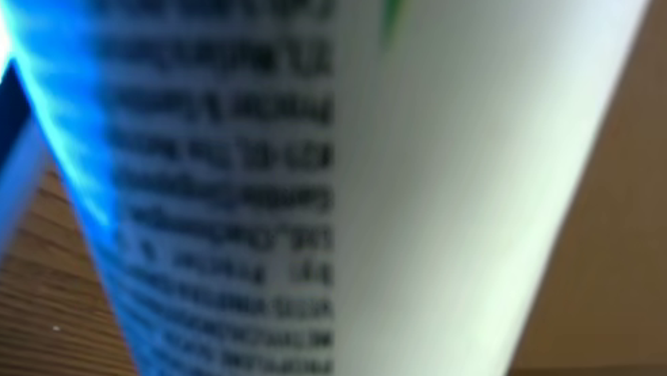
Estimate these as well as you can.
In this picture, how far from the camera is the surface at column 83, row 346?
15.1 cm
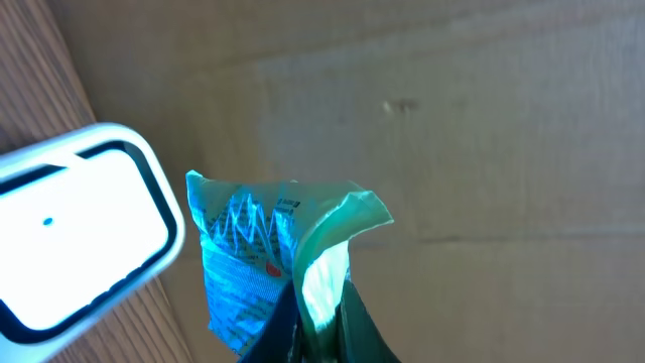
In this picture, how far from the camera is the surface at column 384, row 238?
24.8 cm
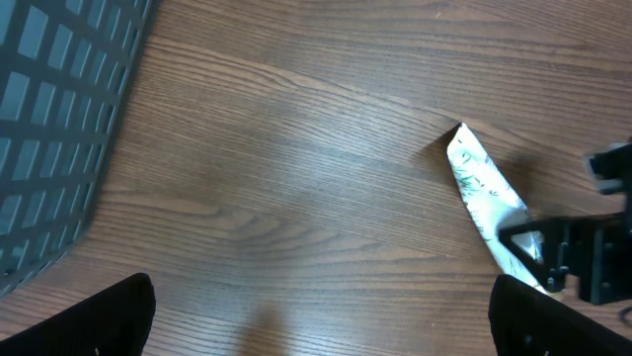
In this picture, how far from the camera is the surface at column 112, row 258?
33.6 cm
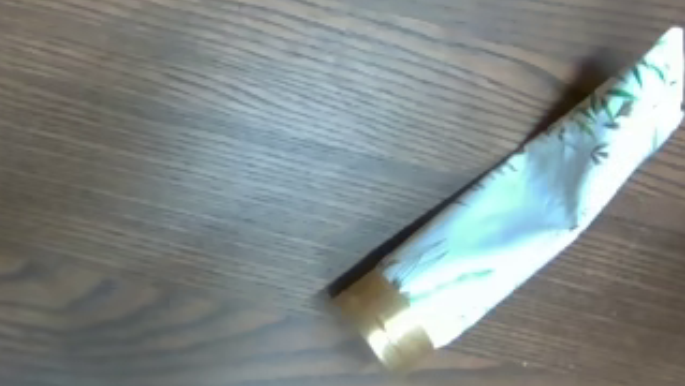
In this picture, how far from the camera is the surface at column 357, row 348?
36.6 cm
